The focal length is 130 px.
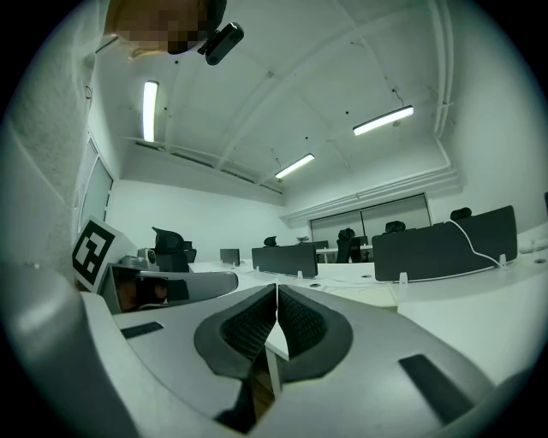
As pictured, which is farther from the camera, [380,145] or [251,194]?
[251,194]

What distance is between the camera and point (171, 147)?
8.329 feet

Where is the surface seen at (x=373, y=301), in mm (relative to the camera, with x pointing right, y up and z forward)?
(267, -223, 274)

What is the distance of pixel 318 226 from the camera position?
4193mm

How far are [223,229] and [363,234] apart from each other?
3.73 metres

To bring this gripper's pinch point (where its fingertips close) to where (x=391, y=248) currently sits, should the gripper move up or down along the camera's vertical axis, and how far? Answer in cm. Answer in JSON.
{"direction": "down", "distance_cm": 7.9}

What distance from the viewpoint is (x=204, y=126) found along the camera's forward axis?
2.20 metres

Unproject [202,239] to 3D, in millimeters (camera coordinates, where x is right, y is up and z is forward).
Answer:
(-1763, -450, 2824)

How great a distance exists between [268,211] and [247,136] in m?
2.37

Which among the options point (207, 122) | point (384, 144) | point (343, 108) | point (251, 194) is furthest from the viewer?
point (251, 194)

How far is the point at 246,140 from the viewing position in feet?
9.09

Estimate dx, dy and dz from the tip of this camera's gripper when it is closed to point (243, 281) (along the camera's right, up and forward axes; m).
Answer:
(-0.241, -0.403, 0.798)

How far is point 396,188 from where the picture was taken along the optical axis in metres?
2.29

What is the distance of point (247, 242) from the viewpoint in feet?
11.62

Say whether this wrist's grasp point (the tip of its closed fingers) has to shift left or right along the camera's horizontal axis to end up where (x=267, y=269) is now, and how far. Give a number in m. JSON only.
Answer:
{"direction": "left", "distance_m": 0.081}

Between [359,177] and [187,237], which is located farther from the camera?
[359,177]

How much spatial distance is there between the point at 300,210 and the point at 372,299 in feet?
12.26

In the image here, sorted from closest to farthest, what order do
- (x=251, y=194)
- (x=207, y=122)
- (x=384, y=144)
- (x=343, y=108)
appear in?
1. (x=343, y=108)
2. (x=207, y=122)
3. (x=384, y=144)
4. (x=251, y=194)

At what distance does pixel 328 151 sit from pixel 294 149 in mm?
902

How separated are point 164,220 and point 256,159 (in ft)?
9.28

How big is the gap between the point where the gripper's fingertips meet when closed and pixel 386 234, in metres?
0.68

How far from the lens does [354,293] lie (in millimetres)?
352

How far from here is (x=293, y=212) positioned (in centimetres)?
414.7

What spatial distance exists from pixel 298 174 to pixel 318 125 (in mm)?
1840

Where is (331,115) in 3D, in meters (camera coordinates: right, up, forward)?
(1.114, 2.135, 2.088)

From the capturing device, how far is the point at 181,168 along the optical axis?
113.04 inches

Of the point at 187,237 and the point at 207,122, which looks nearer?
the point at 207,122
